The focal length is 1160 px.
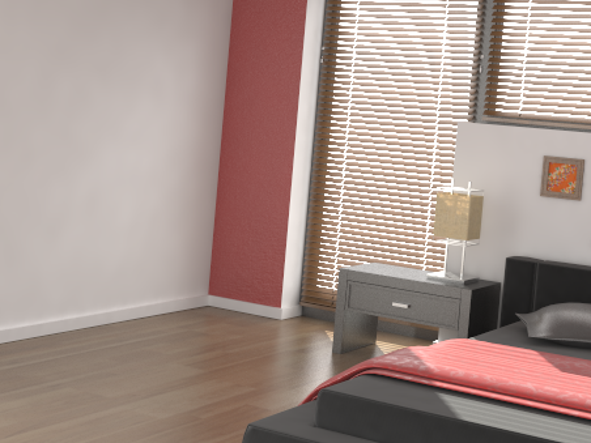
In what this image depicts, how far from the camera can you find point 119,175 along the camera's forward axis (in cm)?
600

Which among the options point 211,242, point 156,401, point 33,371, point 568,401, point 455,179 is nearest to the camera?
point 568,401

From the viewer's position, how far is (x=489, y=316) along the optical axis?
225 inches

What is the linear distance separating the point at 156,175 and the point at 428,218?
151cm

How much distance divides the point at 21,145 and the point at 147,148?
959mm

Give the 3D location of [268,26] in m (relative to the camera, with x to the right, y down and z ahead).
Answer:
(-0.15, -1.12, 6.58)

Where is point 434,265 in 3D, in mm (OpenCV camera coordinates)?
(751, 237, 6322)

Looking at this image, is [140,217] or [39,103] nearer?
[39,103]

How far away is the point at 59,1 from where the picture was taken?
5425 millimetres

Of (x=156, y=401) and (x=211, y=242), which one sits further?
(x=211, y=242)

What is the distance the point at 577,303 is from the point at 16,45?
274 cm

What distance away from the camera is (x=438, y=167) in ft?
20.6

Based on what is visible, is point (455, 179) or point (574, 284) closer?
point (574, 284)

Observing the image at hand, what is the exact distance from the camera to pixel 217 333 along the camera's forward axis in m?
6.05

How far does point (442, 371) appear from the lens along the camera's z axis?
3961 millimetres

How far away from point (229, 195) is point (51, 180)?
1.45m

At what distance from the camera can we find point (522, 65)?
6054 mm

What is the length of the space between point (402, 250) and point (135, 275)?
1.47 meters

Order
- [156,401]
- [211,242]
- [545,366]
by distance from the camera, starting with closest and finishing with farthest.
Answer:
1. [545,366]
2. [156,401]
3. [211,242]

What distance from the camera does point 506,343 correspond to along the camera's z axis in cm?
484

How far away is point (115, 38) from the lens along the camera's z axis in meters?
5.82

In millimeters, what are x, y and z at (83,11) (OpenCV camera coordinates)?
(-1037, -1026, 5578)

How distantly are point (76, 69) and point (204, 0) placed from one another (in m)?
1.14
